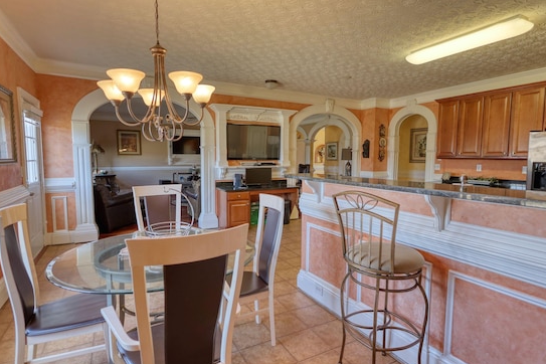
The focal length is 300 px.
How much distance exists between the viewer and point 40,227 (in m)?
4.02

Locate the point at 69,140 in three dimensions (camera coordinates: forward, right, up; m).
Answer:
(4.29, -2.89, 0.60)

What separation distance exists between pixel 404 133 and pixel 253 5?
18.8ft

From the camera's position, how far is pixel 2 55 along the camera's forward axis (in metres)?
2.89

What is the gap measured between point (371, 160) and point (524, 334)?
17.0ft

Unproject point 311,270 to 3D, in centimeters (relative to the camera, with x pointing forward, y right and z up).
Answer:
(278, 36, -84)

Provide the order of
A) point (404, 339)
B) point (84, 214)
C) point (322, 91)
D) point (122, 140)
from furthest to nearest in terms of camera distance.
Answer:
point (122, 140) > point (322, 91) > point (84, 214) > point (404, 339)

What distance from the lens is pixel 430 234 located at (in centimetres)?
168

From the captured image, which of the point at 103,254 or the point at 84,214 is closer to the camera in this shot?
the point at 103,254

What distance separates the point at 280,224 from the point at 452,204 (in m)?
1.04

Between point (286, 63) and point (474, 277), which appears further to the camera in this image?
point (286, 63)

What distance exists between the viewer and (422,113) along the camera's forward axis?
18.4 ft

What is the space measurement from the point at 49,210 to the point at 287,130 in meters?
3.98

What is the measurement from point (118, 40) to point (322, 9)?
7.25ft

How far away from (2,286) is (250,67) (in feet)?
11.7

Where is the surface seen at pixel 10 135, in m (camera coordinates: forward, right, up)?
(3.06, -2.66, 0.47)

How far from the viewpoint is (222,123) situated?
5171mm

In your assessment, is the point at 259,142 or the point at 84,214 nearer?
the point at 84,214

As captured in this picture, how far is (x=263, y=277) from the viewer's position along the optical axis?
2.12m

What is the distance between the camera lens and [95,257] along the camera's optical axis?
1.91 m

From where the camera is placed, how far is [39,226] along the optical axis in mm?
3986

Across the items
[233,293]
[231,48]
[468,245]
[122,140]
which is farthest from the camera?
[122,140]

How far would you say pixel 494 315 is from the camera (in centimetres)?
142
